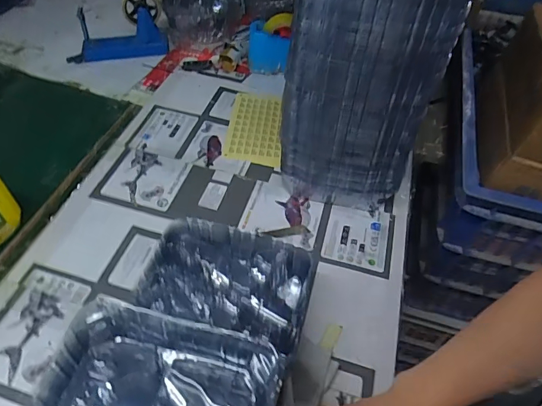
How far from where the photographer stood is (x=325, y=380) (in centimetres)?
56.3

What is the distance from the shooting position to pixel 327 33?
50.0 cm

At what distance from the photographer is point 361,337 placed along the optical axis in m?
0.61

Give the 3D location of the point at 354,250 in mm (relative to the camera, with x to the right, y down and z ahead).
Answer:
(135, 75, 694)

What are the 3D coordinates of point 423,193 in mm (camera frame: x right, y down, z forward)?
(346, -24, 962)

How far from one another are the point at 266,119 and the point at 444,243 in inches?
16.63

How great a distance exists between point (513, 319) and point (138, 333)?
0.37m

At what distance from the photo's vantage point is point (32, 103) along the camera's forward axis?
2.758 ft

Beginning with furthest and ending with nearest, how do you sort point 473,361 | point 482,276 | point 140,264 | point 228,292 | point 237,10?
point 237,10 > point 482,276 > point 140,264 > point 228,292 > point 473,361

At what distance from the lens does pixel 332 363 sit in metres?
0.57

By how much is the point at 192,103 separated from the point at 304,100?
1.283ft

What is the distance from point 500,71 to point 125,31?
2.844ft

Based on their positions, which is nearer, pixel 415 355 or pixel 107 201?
pixel 107 201

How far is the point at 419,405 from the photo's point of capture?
16.72 inches

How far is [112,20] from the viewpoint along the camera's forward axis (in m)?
1.09

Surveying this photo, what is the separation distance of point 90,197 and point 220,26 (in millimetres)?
537

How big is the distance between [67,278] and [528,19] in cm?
87.2

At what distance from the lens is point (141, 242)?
0.68 m

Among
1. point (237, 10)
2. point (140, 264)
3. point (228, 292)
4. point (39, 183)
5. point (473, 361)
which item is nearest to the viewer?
point (473, 361)

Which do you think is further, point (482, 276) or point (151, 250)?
point (482, 276)

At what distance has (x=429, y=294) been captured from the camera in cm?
93.8

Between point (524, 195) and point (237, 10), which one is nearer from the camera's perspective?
point (524, 195)

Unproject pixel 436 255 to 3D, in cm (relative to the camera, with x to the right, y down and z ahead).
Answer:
(31.3, 9.7, 81.3)
